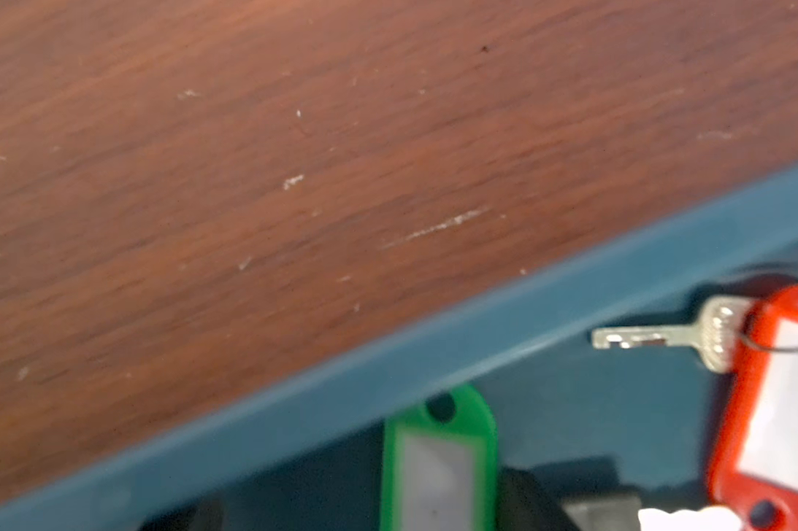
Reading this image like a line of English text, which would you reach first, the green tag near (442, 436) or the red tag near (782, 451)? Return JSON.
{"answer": "the green tag"}

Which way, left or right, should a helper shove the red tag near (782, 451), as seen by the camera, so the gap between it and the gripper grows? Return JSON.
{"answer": "right"}

